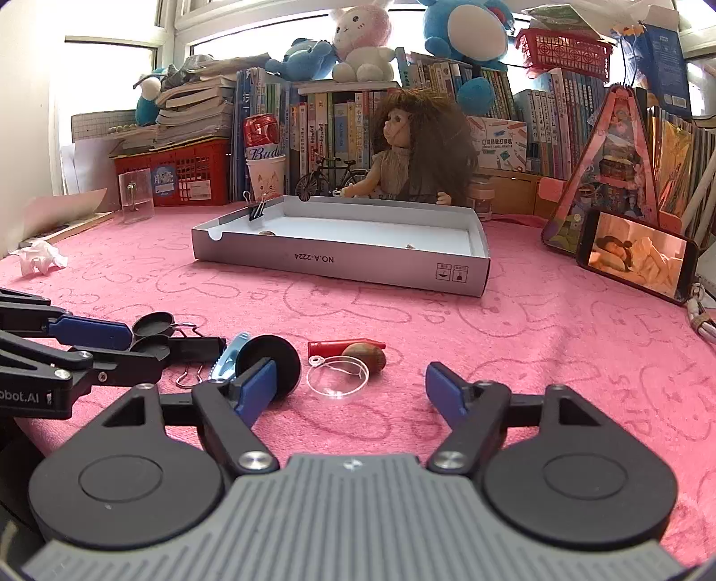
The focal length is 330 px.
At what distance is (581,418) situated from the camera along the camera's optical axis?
66 mm

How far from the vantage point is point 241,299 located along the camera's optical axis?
10.39 inches

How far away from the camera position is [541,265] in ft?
1.164

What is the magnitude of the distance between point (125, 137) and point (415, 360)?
0.915 m

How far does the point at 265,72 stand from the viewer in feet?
1.960

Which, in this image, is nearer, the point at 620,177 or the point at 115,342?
the point at 115,342

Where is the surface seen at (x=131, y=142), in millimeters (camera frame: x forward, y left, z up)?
(685, 591, 379)

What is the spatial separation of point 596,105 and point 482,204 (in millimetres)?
361

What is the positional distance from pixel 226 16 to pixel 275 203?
757 mm

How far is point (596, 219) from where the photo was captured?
13.27 inches

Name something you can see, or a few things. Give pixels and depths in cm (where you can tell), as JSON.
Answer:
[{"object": "red tube", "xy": [329, 347], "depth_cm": 19.4}, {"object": "black disc", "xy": [275, 364]}, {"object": "brown nut", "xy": [364, 355], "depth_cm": 17.9}, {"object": "clear round lens", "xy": [338, 380]}, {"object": "shallow grey box", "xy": [340, 264], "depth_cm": 29.7}]

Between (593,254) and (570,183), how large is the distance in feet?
0.323

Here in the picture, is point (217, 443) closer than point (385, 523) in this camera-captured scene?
No

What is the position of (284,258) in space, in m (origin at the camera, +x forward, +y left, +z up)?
(0.310, 0.065, 0.025)

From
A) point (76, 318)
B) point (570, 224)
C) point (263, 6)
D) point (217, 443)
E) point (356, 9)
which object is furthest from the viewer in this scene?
point (263, 6)

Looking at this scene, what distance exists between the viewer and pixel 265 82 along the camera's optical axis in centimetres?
60.1

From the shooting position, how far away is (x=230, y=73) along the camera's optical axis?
60.9 cm

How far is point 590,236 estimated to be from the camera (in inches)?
13.52
